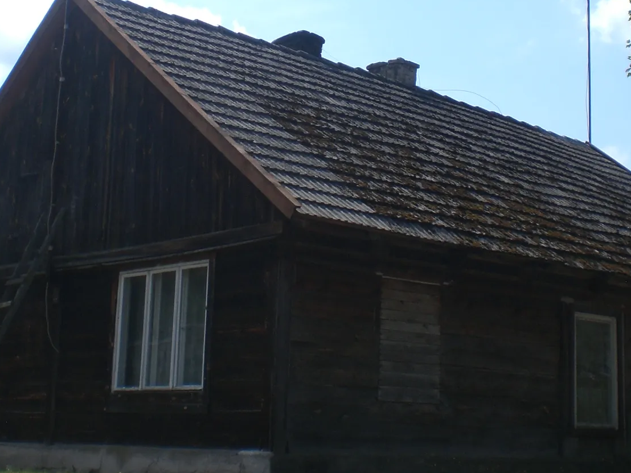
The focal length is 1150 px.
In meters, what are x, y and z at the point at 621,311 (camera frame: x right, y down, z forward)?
(4.74, 1.16, 17.81)

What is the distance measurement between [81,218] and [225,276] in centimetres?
352

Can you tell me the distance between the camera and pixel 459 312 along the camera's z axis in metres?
15.3

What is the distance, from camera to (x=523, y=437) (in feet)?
52.6

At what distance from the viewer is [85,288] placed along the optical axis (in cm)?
1638

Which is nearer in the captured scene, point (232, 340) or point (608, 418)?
point (232, 340)

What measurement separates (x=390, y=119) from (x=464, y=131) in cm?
237

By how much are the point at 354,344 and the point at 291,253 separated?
4.82ft

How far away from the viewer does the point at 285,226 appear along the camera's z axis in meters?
13.2

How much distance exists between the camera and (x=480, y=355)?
15.5 meters

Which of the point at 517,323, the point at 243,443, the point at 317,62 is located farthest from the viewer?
the point at 317,62

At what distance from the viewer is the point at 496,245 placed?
15062 mm

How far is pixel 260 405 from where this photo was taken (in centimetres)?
1333

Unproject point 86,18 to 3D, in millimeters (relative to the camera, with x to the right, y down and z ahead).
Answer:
(-3484, -3323, 17355)

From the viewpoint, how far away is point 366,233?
1348cm

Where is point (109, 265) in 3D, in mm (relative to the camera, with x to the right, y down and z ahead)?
(-2833, 397, 15834)

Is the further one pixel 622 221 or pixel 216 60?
pixel 622 221

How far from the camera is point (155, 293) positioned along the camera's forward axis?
15.2 m

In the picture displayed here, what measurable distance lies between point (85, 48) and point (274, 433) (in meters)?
7.32

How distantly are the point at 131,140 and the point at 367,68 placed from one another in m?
8.57

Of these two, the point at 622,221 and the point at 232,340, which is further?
the point at 622,221

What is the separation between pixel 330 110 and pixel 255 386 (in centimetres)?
528

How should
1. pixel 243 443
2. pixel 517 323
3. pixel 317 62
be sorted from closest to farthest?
1. pixel 243 443
2. pixel 517 323
3. pixel 317 62
